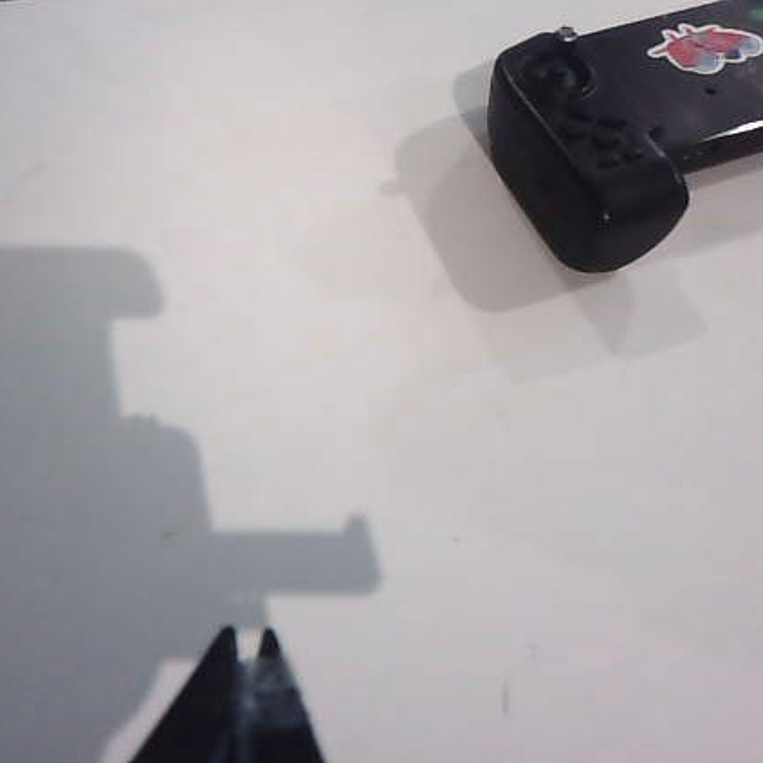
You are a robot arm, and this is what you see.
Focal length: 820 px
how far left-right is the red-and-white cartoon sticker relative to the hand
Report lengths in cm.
16.8 centimeters to the right.
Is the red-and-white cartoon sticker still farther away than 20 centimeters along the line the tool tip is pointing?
Yes.
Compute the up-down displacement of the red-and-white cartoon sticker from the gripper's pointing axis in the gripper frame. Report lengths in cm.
1.3 centimeters up.
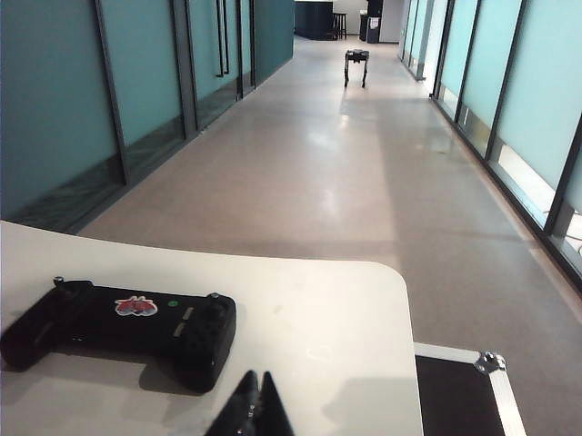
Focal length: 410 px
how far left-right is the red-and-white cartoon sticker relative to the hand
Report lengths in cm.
17.1 centimeters to the left.
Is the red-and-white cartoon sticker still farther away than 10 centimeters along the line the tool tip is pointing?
Yes.
